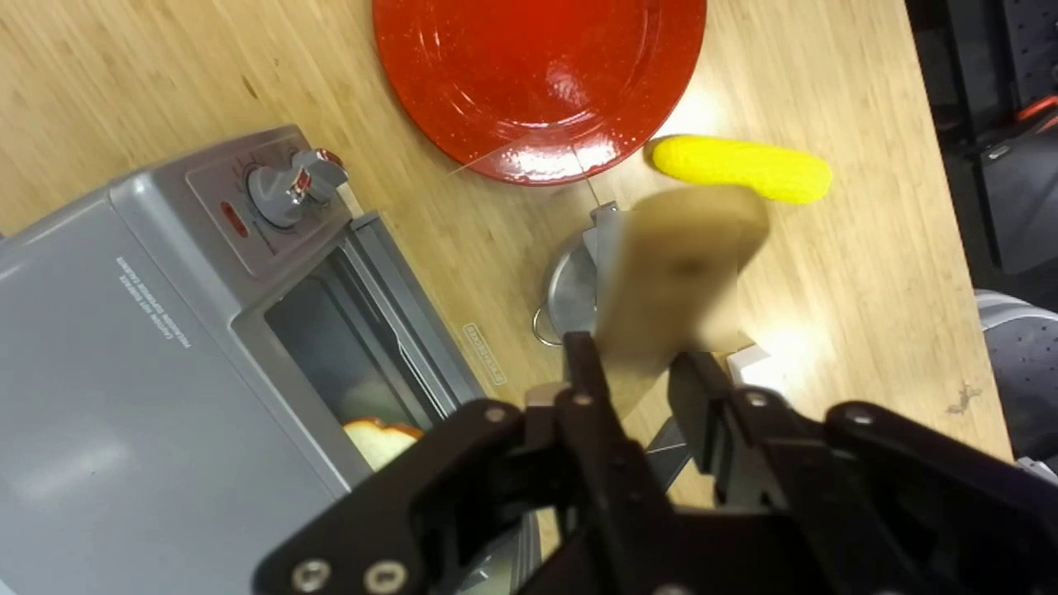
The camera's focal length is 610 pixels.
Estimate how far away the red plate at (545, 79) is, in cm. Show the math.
Actual size ≈ 23.1 cm
Edge pixels: (396, 92), (682, 92)
Size in pixels = 682 - 396 = 286 px
Depth = focal length * actual size / size in pixels = 610 * 23.1 / 286 = 49.3 cm
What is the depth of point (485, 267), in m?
0.553
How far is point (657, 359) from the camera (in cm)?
16.6
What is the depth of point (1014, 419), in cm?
130.9
